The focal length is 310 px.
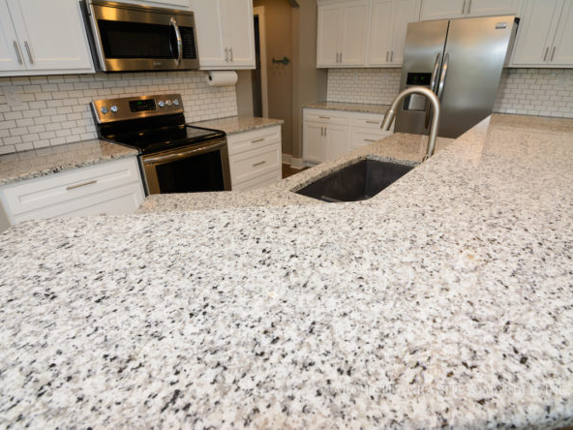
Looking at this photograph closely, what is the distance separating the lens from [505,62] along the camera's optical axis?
3.00m

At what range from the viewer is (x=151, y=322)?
0.37 m

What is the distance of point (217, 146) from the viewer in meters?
2.59

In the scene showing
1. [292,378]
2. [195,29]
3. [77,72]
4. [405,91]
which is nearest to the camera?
[292,378]

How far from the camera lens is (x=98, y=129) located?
2.47 meters

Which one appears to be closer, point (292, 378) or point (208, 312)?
point (292, 378)

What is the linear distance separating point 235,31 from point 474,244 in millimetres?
3102

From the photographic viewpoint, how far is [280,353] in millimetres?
324

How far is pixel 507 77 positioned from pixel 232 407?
4206mm

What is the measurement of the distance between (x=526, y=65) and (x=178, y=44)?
125 inches

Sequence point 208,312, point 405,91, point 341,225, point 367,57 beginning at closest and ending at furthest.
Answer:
point 208,312 → point 341,225 → point 405,91 → point 367,57

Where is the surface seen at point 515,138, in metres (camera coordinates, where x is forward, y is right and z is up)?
(1.32, 0.97, 0.32)

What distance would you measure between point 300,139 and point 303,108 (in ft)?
1.45

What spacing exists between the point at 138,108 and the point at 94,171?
35.3 inches

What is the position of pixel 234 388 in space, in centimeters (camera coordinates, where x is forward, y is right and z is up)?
(29, -5, -16)

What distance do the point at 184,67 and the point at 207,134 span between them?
1.90 ft

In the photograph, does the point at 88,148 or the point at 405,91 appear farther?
the point at 88,148

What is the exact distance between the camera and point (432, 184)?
799 millimetres

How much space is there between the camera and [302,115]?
4.49 metres

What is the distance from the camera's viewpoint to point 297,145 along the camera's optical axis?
4.68 meters

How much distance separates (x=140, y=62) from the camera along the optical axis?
7.55 ft

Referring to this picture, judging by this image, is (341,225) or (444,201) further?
(444,201)

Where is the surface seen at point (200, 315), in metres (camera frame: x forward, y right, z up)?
(0.38, -0.10, -0.12)
